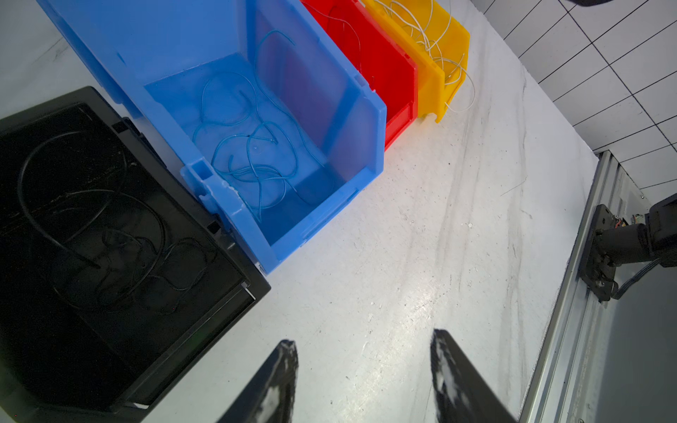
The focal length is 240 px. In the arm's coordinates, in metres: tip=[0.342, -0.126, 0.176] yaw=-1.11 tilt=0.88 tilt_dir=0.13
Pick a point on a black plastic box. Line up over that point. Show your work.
Black plastic box: pixel (118, 303)
Spot straight below the gripper: (293, 321)
Error right in the picture ≈ -0.139 m
Error up in the picture ≈ 0.017 m
Picture right, in the arm's axes = (cos(yaw), sin(yaw)) = (cos(-1.11), sin(-1.11)) = (0.445, -0.896)
Picture up, in the arm's axes = (-sin(yaw), cos(yaw)) = (0.896, 0.445)
Move = error right × picture right + error up × picture up = -0.139 × (0.445, -0.896) + 0.017 × (0.896, 0.445) = (-0.047, 0.132) m
Target = tip + move = (0.342, -0.126) + (-0.047, 0.132) = (0.295, 0.006) m
Distance to move = √((-0.047)² + 0.132²) = 0.140 m
Already lined up (within 0.02 m)? 0.140 ≥ 0.02, so no
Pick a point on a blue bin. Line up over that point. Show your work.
Blue bin: pixel (236, 75)
Spot straight below the gripper: (293, 321)
Error right in the picture ≈ -0.087 m
Error up in the picture ≈ 0.252 m
Picture right, in the arm's axes = (cos(yaw), sin(yaw)) = (cos(-1.11), sin(-1.11)) = (0.445, -0.896)
Picture up, in the arm's axes = (-sin(yaw), cos(yaw)) = (0.896, 0.445)
Move = error right × picture right + error up × picture up = -0.087 × (0.445, -0.896) + 0.252 × (0.896, 0.445) = (0.187, 0.190) m
Target = tip + move = (0.342, -0.126) + (0.187, 0.190) = (0.529, 0.064) m
Distance to move = √(0.187² + 0.190²) = 0.267 m
Already lined up (within 0.02 m)? 0.267 ≥ 0.02, so no
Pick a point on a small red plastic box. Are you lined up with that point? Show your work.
Small red plastic box: pixel (370, 49)
Spot straight below the gripper: (293, 321)
Error right in the picture ≈ 0.064 m
Error up in the picture ≈ 0.299 m
Picture right, in the arm's axes = (cos(yaw), sin(yaw)) = (cos(-1.11), sin(-1.11)) = (0.445, -0.896)
Picture up, in the arm's axes = (-sin(yaw), cos(yaw)) = (0.896, 0.445)
Move = error right × picture right + error up × picture up = 0.064 × (0.445, -0.896) + 0.299 × (0.896, 0.445) = (0.296, 0.076) m
Target = tip + move = (0.342, -0.126) + (0.296, 0.076) = (0.638, -0.050) m
Distance to move = √(0.296² + 0.076²) = 0.306 m
Lined up (within 0.02 m)? 0.306 ≥ 0.02, so no
